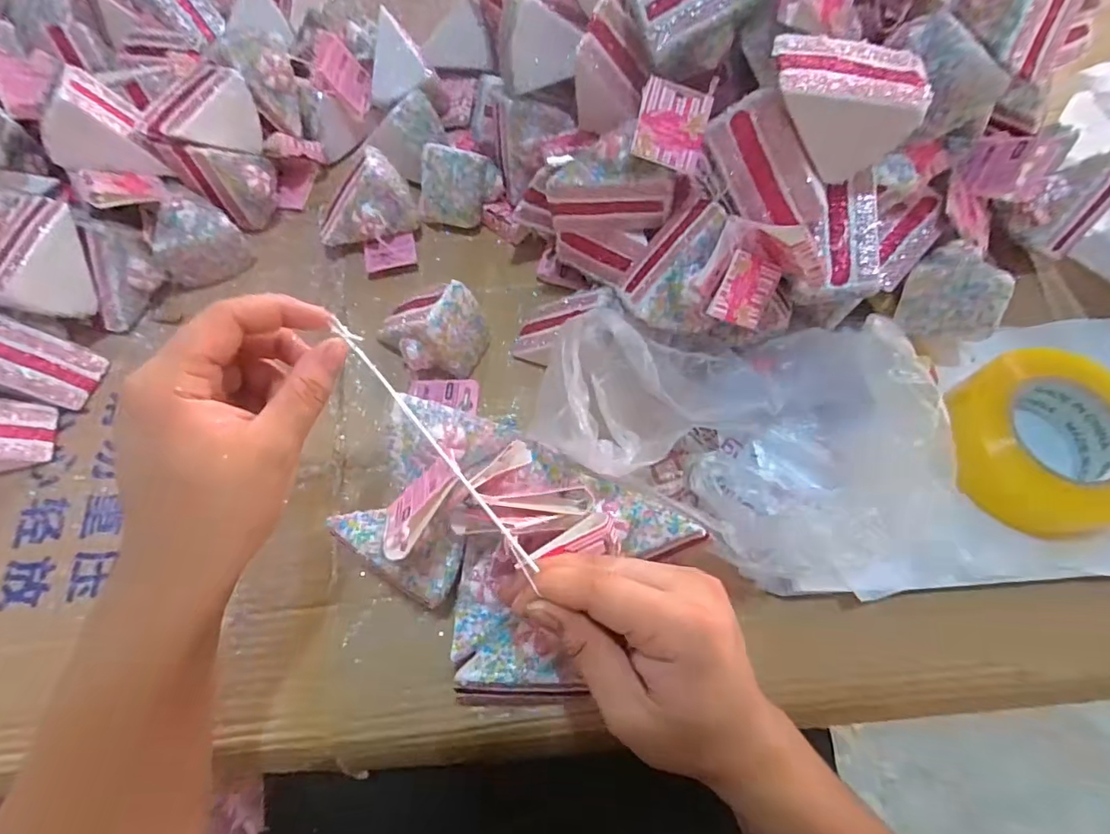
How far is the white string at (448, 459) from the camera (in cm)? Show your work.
Endpoints: (334, 317), (533, 572)
True size ≈ 16.5 cm
Size in pixels = sqrt((533 - 334)^2 + (572 - 317)^2) = 323 px
Focal length ≈ 530 px
Distance from the camera = focal length * true size / size in pixels = 530 * 16.5 / 323 = 27.1 cm
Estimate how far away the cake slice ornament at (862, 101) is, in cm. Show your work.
Endpoints: (780, 92), (932, 92)
True size ≈ 9.3 cm
Size in pixels = 932 - 780 = 152 px
Distance from the camera = focal length * true size / size in pixels = 530 * 9.3 / 152 = 32.4 cm
